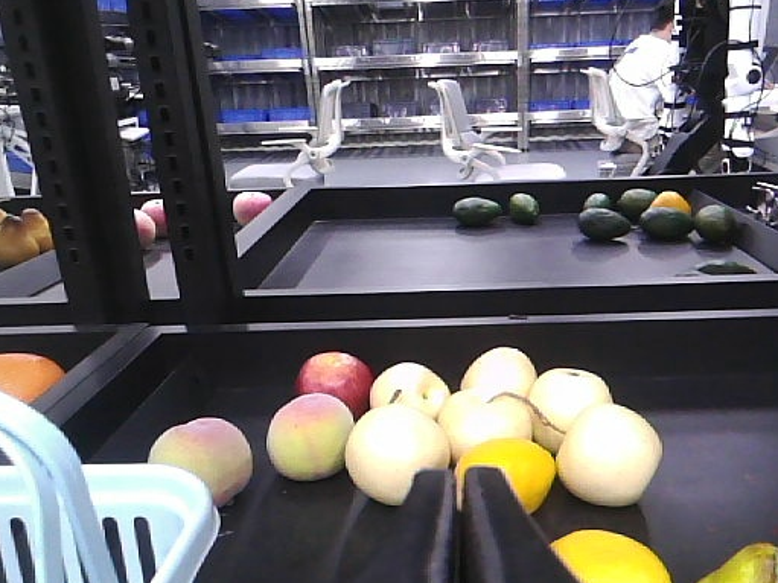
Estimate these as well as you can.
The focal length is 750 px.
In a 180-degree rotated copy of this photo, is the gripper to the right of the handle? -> no
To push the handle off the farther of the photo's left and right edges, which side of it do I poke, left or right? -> left
